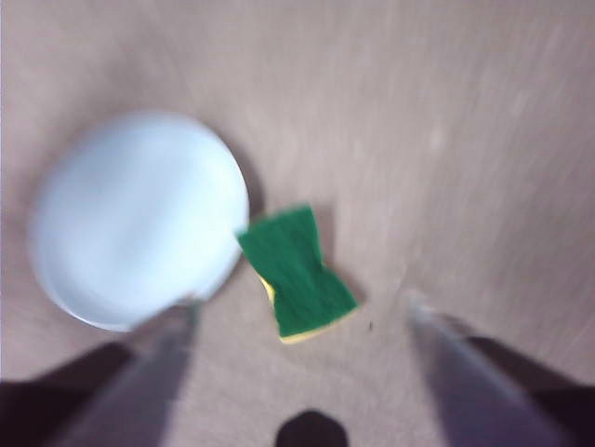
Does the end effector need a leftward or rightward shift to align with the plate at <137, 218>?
Should be left.
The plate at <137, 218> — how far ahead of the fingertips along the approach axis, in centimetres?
Approx. 25.6 centimetres.
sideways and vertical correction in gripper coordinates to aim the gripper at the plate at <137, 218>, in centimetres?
Aligning the claw with the plate at <137, 218> in gripper coordinates takes 15.8 centimetres to the left and 6.8 centimetres down.
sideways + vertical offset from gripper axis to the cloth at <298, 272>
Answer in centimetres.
Move 0.4 centimetres to the left and 8.4 centimetres down.
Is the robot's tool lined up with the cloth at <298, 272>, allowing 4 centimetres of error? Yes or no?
No
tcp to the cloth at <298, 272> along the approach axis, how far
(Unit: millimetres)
178 millimetres or so.
